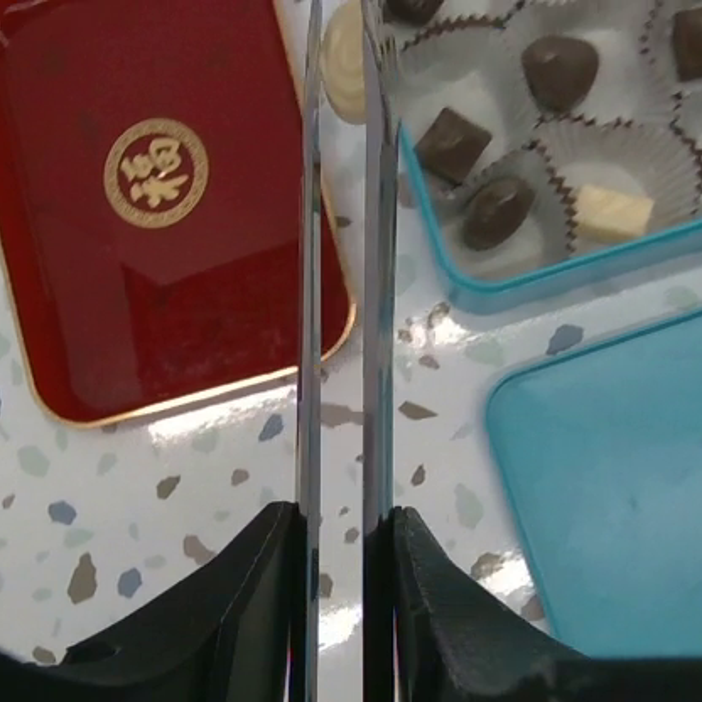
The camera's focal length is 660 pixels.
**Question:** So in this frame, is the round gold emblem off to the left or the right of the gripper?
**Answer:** left

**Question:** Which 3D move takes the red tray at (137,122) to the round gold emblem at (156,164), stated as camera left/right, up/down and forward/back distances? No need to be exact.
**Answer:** right by 1 cm; down by 2 cm; back by 0 cm

